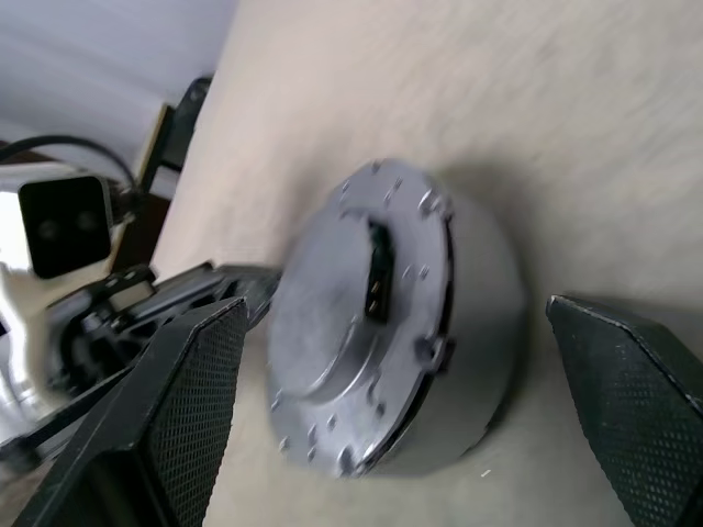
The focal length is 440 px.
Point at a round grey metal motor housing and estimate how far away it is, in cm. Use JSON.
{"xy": [399, 306], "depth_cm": 9.4}
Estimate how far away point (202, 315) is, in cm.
8.3
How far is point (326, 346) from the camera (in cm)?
10.4
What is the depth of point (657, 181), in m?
0.093
